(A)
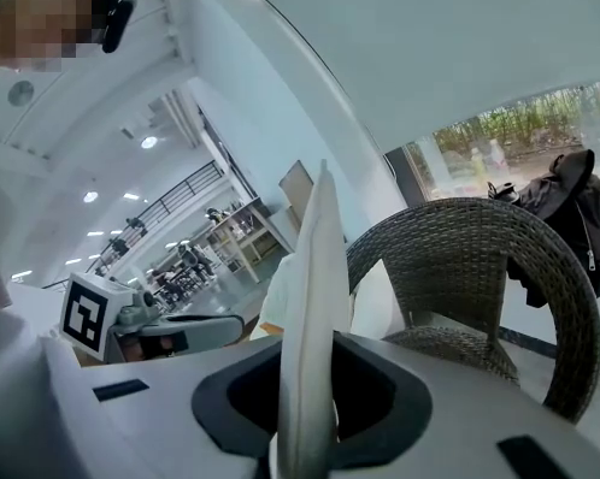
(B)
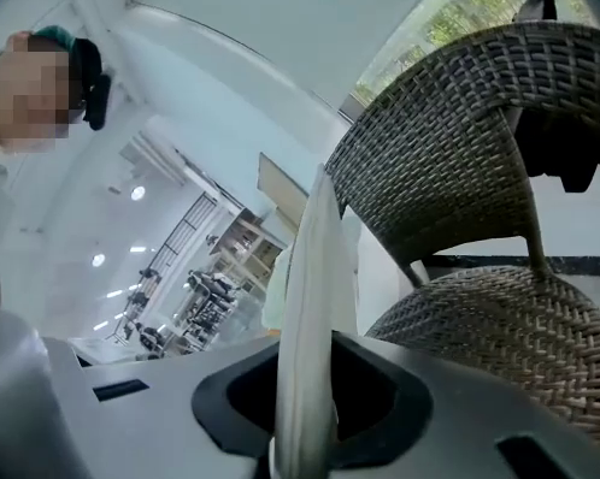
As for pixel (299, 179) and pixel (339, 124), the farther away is pixel (299, 179).
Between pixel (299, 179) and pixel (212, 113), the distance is 671 mm.
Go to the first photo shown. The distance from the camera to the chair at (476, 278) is 263 mm.
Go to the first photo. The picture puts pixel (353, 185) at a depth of 754 mm.
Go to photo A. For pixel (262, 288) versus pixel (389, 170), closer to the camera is pixel (389, 170).
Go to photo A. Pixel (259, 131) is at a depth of 1256 mm.
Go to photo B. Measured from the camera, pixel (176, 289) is 6164 mm away.
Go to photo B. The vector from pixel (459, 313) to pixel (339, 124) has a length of 788 mm.
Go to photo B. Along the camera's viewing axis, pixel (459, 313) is 233 mm out.
